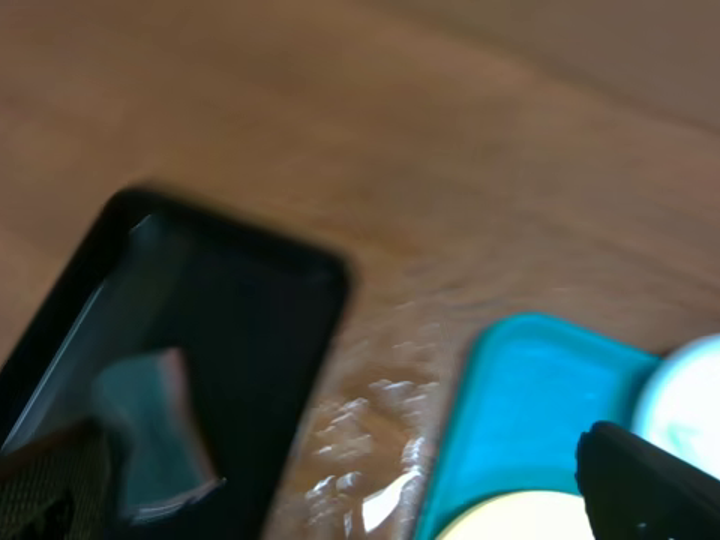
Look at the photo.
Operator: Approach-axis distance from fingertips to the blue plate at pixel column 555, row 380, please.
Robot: That'd be 214 mm.
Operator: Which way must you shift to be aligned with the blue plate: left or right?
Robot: Right.
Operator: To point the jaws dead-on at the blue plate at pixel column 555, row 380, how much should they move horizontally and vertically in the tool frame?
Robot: Shift 154 mm right and 156 mm down.
